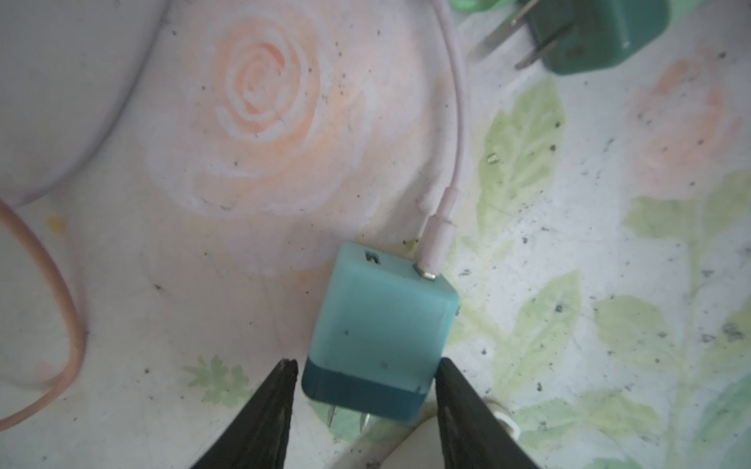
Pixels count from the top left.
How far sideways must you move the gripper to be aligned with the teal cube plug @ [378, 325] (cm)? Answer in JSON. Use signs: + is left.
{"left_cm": -0.4}

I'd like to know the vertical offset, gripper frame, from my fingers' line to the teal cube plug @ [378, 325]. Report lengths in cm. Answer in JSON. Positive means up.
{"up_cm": 2.7}

